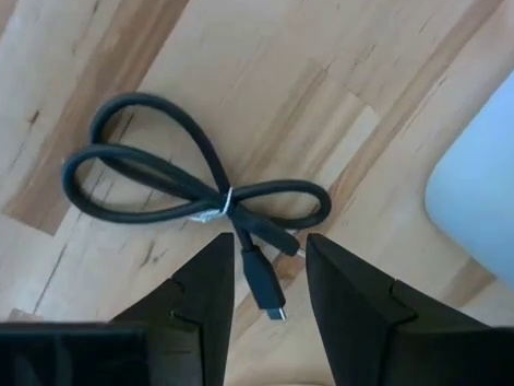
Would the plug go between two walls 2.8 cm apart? yes
